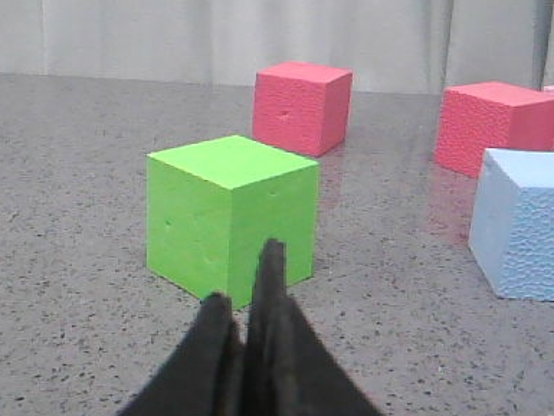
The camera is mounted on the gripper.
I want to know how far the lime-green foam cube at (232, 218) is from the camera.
approximately 31 cm
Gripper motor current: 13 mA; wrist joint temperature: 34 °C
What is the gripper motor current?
13 mA
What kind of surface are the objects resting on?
A grey, speckled surface
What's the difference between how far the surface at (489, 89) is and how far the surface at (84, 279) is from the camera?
approximately 19 cm
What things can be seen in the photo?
Green, pinkish-red and light blue blocks, and a dark gripper
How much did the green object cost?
I can't tell its price from the photo.
